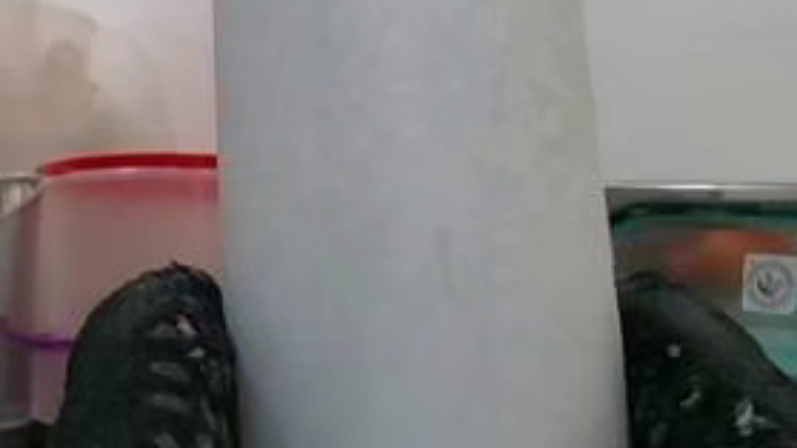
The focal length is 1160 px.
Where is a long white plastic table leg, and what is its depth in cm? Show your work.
Location: (404, 149)
Endpoints: (226, 273), (608, 259)
Size in pixels = √((608 − 226)² + (273 − 259)²) = 382 px
Actual size ≈ 2.8 cm
Depth = focal length × actual size ÷ size in pixels = 1160 × 2.8 ÷ 382 = 8.5 cm
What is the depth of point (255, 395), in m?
0.083
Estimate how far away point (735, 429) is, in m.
0.071
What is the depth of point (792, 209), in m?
0.608
